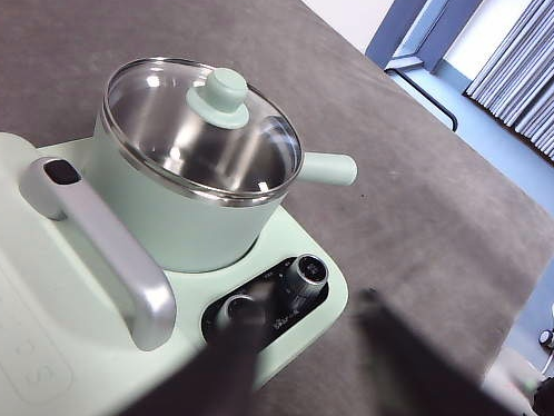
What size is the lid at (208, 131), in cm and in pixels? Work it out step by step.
True span: about 15.5 cm
Opposite edges: (104, 103), (301, 157)
Apparent span = sqrt((301 - 104)^2 + (157 - 103)^2) = 204 px
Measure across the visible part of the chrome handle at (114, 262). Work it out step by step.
True span: about 13.9 cm
Opposite edges: (36, 159), (170, 335)
Apparent span = sqrt((170 - 36)^2 + (335 - 159)^2) = 221 px
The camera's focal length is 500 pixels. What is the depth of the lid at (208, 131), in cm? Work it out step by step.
Distance from the camera = focal length * true span / apparent span = 500 * 15.5 / 204 = 38.0 cm
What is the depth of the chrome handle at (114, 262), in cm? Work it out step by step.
Distance from the camera = focal length * true span / apparent span = 500 * 13.9 / 221 = 31.4 cm
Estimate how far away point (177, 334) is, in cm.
31.5
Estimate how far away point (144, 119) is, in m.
0.374
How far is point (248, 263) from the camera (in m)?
0.427
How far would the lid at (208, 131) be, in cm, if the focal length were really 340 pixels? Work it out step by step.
Distance from the camera = focal length * true span / apparent span = 340 * 15.5 / 204 = 25.8 cm
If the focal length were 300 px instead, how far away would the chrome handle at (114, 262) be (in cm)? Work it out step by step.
Distance from the camera = focal length * true span / apparent span = 300 * 13.9 / 221 = 18.9 cm
